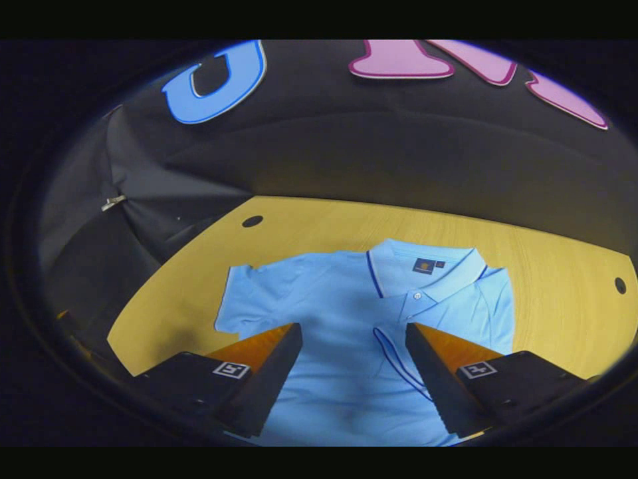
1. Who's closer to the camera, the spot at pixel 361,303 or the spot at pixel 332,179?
the spot at pixel 361,303
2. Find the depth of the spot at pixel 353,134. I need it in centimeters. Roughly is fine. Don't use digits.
thirty centimetres
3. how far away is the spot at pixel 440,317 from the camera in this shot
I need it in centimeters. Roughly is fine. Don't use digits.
twenty centimetres
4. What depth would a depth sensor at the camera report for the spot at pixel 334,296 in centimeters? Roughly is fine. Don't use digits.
twenty-seven centimetres
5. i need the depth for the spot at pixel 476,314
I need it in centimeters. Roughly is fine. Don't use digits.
eighteen centimetres
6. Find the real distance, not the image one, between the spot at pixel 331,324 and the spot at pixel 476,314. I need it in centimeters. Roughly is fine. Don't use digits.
twenty centimetres
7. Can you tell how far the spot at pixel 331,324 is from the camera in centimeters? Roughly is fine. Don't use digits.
twenty-three centimetres
